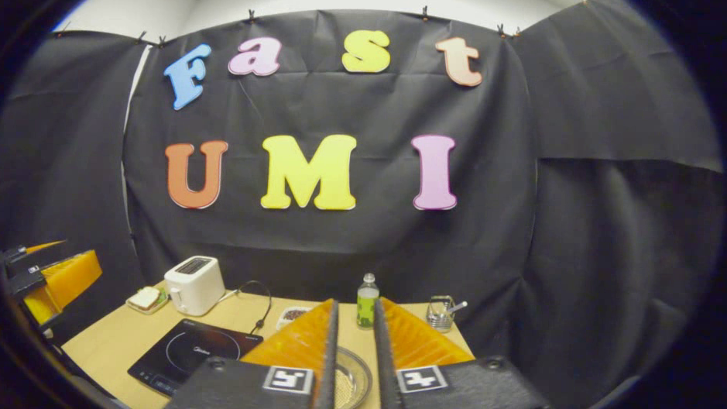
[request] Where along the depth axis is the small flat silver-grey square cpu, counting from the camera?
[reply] I can't see the small flat silver-grey square cpu here.
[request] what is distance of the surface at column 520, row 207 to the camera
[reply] The distance from the camera to the surface at column 520, row 207 is 881 mm.
